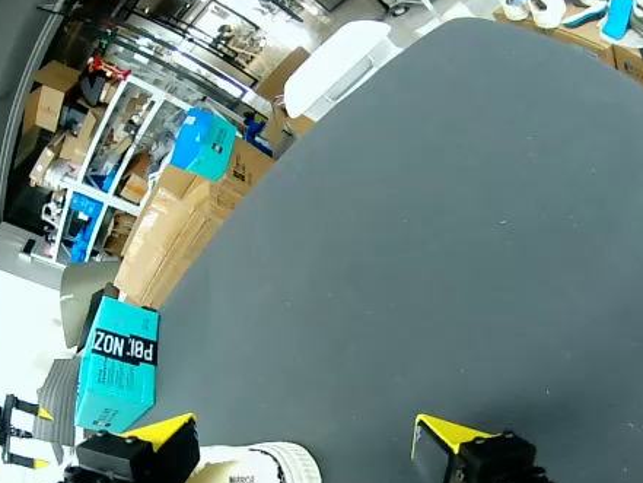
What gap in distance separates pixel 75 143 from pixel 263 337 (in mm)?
2024

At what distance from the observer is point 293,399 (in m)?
0.299

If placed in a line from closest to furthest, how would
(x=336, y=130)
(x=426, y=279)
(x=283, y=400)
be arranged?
(x=283, y=400), (x=426, y=279), (x=336, y=130)

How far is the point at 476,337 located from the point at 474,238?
120mm

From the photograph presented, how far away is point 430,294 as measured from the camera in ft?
1.082

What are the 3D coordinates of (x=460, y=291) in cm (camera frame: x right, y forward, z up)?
(16.4, 33.2, -5.2)

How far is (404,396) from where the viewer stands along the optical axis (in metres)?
0.305

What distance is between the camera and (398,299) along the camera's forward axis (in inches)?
12.86

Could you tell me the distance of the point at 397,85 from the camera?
389mm

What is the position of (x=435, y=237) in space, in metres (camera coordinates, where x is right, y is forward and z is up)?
(0.133, 0.344, 0.009)

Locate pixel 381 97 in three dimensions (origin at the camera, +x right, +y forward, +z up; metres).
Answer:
(0.082, 0.382, 0.200)

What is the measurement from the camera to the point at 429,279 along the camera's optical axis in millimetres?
333

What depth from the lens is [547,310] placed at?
24.3cm

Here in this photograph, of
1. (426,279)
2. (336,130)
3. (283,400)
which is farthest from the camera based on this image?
(336,130)

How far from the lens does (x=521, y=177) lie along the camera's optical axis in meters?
0.351

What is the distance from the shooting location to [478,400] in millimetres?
254

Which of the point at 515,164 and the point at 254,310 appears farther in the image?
the point at 515,164

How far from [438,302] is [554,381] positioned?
16.2 centimetres

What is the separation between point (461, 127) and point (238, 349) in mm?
409

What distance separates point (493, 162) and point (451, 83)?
0.456 ft

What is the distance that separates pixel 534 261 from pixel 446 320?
125mm

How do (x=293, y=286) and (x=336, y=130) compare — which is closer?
(x=293, y=286)

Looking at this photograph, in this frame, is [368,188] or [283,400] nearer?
[283,400]
